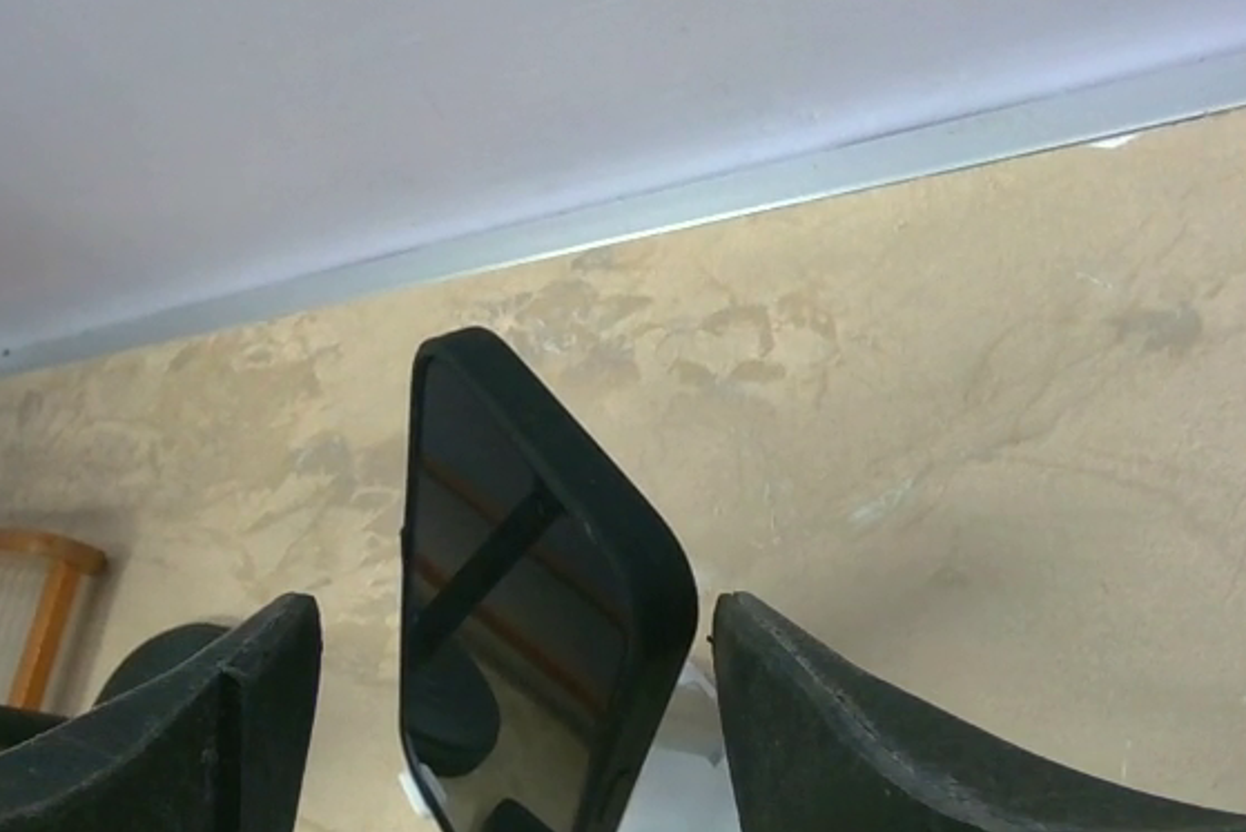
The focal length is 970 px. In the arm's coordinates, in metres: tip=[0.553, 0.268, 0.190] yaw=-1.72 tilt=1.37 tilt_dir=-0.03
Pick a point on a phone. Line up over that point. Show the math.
Phone: at (544, 587)
Going straight down, the gripper lands at: (556, 635)
Gap right in the picture ≈ -0.001 m
Gap up in the picture ≈ 0.008 m
Picture right, in the arm's axes = (cos(yaw), sin(yaw)) = (cos(-1.72), sin(-1.72)) = (-0.149, -0.989)
Picture up, in the arm's axes = (-sin(yaw), cos(yaw)) = (0.989, -0.149)
Move = gap right · picture right + gap up · picture up = -0.001 · (-0.149, -0.989) + 0.008 · (0.989, -0.149) = (0.008, 0.000) m
New position = tip + move = (0.553, 0.268) + (0.008, 0.000) = (0.561, 0.268) m
Length of the move = √(0.008² + 0.000²) = 0.008 m
Already lined up (within 0.02 m)? 0.008 < 0.02, so yes
